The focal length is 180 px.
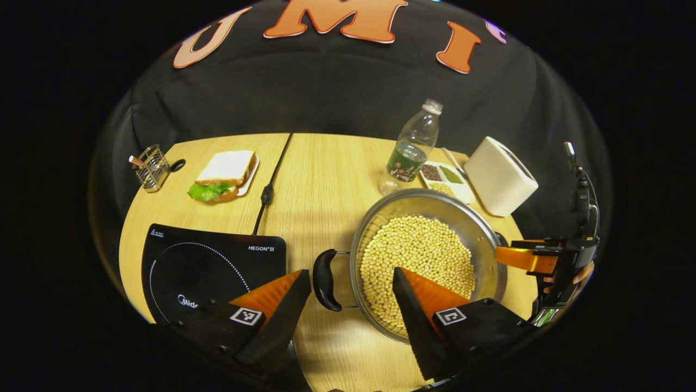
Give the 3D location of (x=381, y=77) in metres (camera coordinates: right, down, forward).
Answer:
(0.082, -0.324, 0.318)

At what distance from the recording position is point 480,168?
340 millimetres

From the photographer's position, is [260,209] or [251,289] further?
[260,209]

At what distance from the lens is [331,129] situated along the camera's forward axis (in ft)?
1.43

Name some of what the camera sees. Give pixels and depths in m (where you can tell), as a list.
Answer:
- plate [246,185]: 0.253 m
- black cable [269,185]
- small wire basket [150,168]
- steel pot [435,207]: 0.242 m
- black induction cooktop [206,261]: 0.137 m

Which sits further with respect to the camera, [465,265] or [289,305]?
[465,265]

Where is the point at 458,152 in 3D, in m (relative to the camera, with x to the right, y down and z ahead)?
(0.374, -0.171, 0.483)

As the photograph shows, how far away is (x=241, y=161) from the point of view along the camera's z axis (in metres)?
0.26

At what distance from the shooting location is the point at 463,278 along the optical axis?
0.20m

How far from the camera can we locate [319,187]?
291mm

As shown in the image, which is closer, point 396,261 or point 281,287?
point 281,287

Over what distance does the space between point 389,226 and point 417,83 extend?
0.39m

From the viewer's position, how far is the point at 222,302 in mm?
63

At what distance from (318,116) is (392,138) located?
0.710 ft

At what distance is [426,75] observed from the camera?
287mm

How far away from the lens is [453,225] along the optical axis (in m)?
0.24

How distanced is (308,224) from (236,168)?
0.16m

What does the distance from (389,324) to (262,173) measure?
332mm
